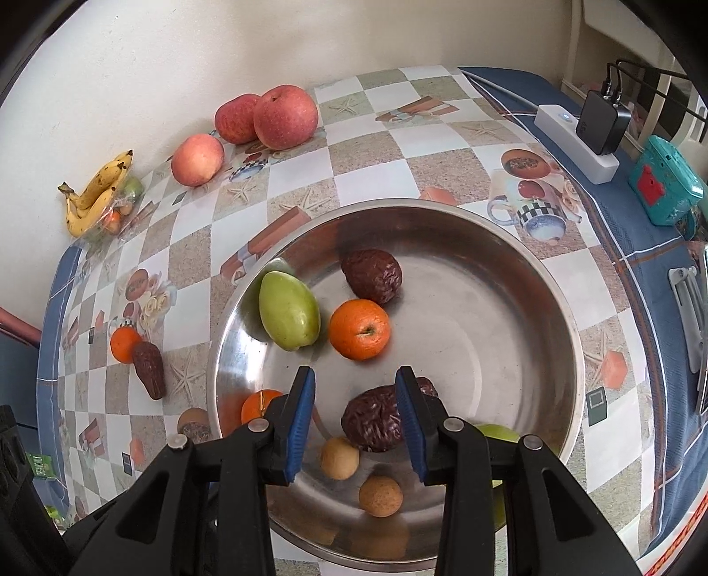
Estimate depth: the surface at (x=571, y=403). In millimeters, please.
I'd estimate 106 mm.

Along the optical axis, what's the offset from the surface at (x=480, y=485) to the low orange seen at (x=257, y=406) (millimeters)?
93 mm, approximately.

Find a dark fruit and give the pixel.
(x=374, y=421)

